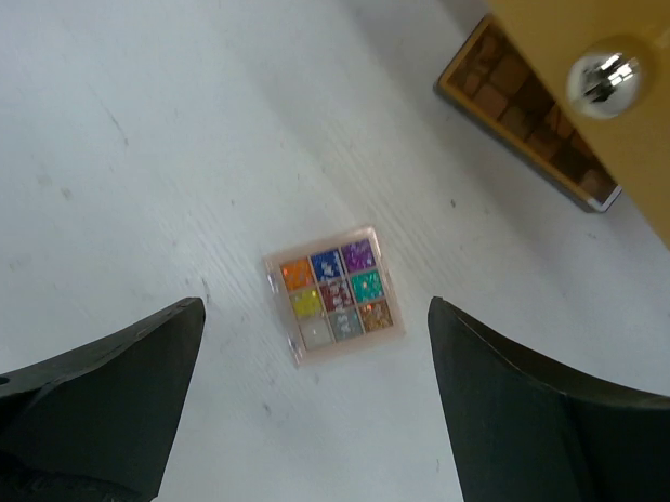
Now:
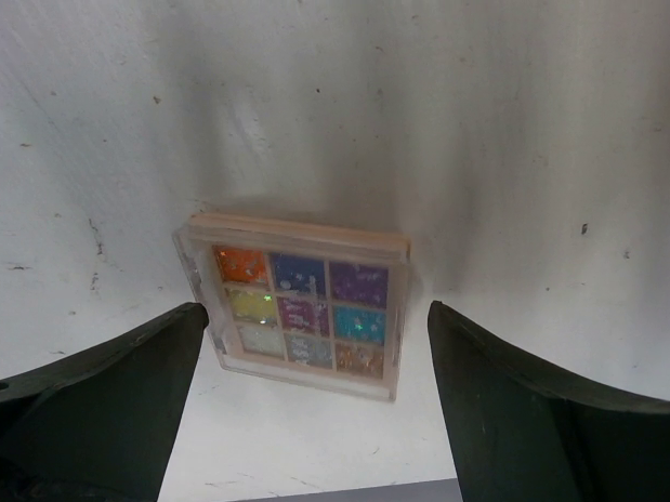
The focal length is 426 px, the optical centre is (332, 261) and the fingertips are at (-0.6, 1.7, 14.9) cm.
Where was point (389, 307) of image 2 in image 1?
[377, 263]
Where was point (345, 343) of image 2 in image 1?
[364, 305]
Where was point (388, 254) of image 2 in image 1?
[364, 230]
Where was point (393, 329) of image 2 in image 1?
[384, 277]
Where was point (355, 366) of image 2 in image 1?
[375, 324]
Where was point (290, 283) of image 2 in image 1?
[324, 273]
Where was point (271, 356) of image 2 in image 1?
[325, 345]
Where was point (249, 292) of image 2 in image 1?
[303, 293]
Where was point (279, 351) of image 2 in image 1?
[329, 337]
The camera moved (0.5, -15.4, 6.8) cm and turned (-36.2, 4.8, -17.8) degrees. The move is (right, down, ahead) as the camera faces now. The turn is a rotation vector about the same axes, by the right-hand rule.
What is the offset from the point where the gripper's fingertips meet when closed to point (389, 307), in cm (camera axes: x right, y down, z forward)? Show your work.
In image 1: (377, 263)
Lens distortion: small
With the camera's turn undone = (377, 263) rotated by (36.2, -4.8, 17.8) degrees = (392, -29)
Disparity in y = -29 - 307 = -336 px
Pixels from centre = -29 - 261 = -290 px
Depth = (focal length * move down - pixels from centre * move ahead) / disparity = (426 * (-15.4) - (-290) * 6.8) / (-336) = (-6560.4 - (-1972)) / (-336) = -4588.4 / (-336) = 13.7 cm
Right of the camera = (x - centre x) * depth / focal length = (389 - 332) * 13.7 / 426 = 1.8 cm
Down from the camera = (y - centre y) * depth / focal length = (307 - 261) * 13.7 / 426 = 1.5 cm
Offset = (right, down, depth) - fingertips = (1.8, 1.5, 13.7) - (-0.6, 1.7, 14.9) = (2.4, -0.2, -1.2) cm
Between the fingers? maybe
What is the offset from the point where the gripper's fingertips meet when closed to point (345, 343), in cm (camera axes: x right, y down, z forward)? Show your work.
In image 1: (364, 305)
Lens distortion: small
With the camera's turn undone = (364, 305) rotated by (36.2, -4.8, 17.8) degrees = (359, 21)
Disparity in y = 21 - 343 = -322 px
Pixels from centre = 21 - 261 = -240 px
Depth = (focal length * move down - pixels from centre * move ahead) / disparity = (426 * (-15.4) - (-240) * 6.8) / (-322) = (-6560.4 - (-1632)) / (-322) = -4928.4 / (-322) = 15.3 cm
Right of the camera = (x - centre x) * depth / focal length = (345 - 332) * 15.3 / 426 = 0.5 cm
Down from the camera = (y - centre y) * depth / focal length = (343 - 261) * 15.3 / 426 = 2.9 cm
Offset = (right, down, depth) - fingertips = (0.5, 2.9, 15.3) - (-0.6, 1.7, 14.9) = (1.1, 1.2, 0.4) cm
Between the fingers? maybe
